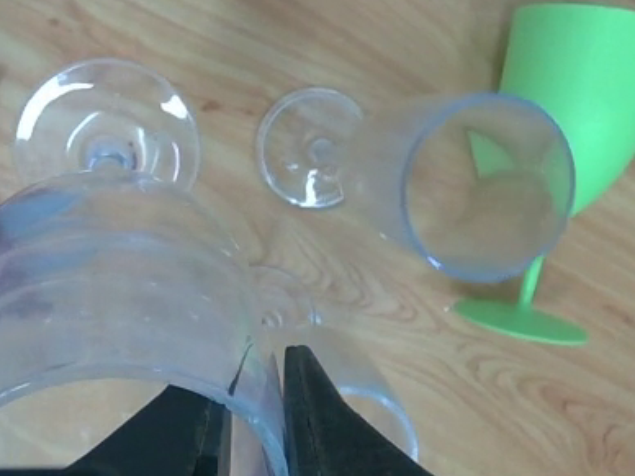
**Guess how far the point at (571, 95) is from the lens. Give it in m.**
Looks like 0.358 m.

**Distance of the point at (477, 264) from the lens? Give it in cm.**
It's 21.4 cm away.

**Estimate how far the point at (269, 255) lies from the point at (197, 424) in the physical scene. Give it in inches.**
The distance is about 12.3 in.

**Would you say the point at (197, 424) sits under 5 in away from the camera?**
Yes.

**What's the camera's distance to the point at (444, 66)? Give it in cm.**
About 41.2 cm from the camera.

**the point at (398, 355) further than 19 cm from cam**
Yes.

